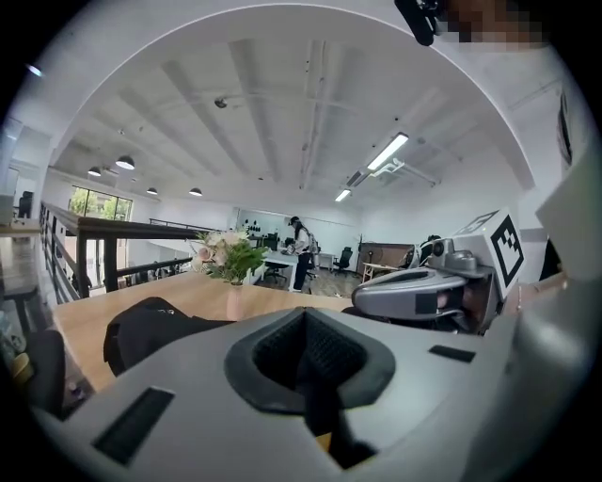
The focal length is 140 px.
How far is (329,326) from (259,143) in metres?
4.43

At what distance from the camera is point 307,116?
2.29m

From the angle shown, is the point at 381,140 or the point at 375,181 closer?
the point at 381,140

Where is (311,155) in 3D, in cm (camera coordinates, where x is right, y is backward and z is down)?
(27.1, -336.0, -217.9)

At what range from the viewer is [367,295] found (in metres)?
0.12

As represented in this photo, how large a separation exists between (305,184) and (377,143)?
303.3 cm

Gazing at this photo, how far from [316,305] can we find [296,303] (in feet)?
0.33

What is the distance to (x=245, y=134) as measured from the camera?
119.68 inches

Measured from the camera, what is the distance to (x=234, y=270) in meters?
0.40

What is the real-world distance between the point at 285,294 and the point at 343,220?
5.27m

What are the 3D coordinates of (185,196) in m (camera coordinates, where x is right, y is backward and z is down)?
(-4.801, -4.812, -1.812)

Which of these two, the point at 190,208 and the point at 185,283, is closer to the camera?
the point at 185,283

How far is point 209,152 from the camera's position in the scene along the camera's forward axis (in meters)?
3.76

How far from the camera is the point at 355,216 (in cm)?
558.9

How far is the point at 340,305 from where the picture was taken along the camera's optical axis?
70.7 cm

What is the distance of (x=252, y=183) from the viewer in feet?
18.03

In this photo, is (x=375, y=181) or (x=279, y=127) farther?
(x=375, y=181)
